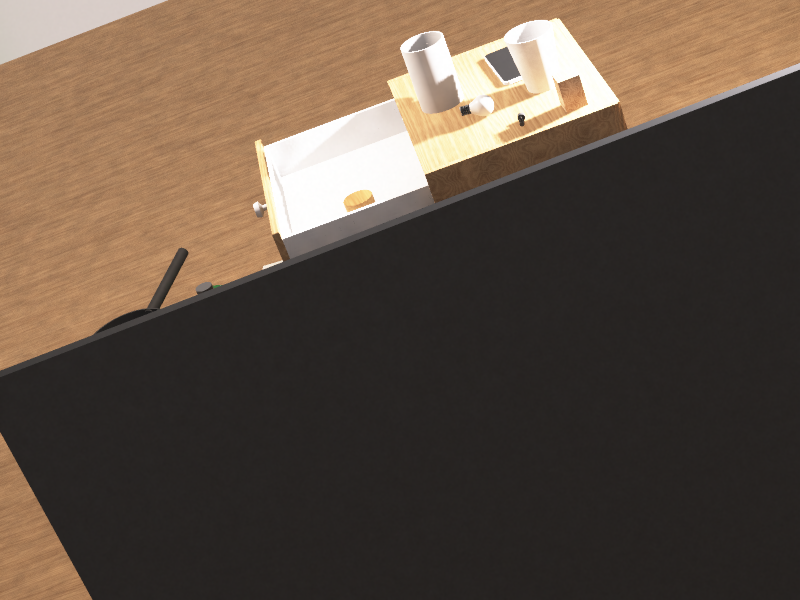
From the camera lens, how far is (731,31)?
5236 millimetres

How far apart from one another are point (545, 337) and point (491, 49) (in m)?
0.648

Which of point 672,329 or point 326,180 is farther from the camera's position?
point 326,180

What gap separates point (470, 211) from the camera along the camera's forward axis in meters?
2.422

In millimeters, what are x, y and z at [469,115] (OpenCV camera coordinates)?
(114, -302, 2748)

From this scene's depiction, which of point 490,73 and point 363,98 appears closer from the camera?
point 490,73

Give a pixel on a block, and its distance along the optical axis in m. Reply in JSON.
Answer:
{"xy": [570, 89], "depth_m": 2.620}

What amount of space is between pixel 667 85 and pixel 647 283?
2.643m

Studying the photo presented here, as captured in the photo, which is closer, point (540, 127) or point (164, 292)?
point (540, 127)

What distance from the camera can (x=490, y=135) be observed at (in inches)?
104.65

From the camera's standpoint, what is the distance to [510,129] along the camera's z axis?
2.653 meters

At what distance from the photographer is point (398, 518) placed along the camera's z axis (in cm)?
264.4

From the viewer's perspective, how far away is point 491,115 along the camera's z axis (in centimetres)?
272.0

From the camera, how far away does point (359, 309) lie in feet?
8.080

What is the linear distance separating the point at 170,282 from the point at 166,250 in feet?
6.538

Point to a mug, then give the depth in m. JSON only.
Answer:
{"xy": [432, 72], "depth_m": 2.758}

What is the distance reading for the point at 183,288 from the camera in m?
4.964

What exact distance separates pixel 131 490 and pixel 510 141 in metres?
0.792

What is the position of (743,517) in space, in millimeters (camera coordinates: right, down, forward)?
(566, 358, 2764)
